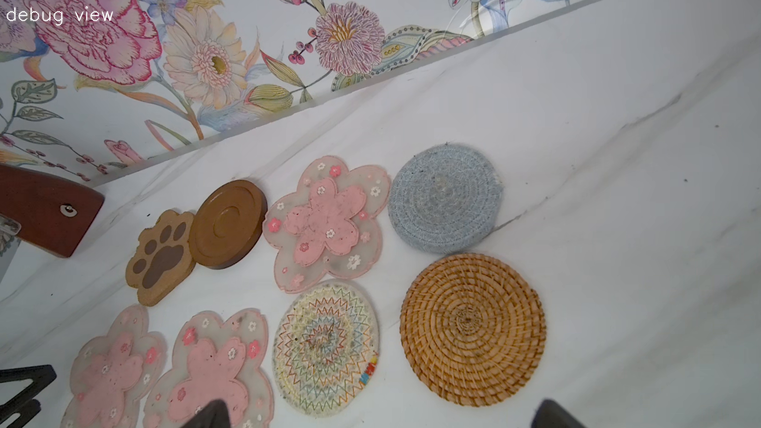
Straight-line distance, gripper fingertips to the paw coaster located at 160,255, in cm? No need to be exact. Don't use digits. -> forty-two centimetres
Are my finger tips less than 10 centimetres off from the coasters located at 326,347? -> no
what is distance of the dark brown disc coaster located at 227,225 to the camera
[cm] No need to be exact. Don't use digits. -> thirty-eight centimetres
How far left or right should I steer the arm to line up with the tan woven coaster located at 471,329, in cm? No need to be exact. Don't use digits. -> seven centimetres to the right
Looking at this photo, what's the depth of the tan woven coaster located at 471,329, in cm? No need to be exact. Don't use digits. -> twenty-three centimetres
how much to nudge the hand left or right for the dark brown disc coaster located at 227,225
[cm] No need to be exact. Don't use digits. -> eighteen centimetres to the left
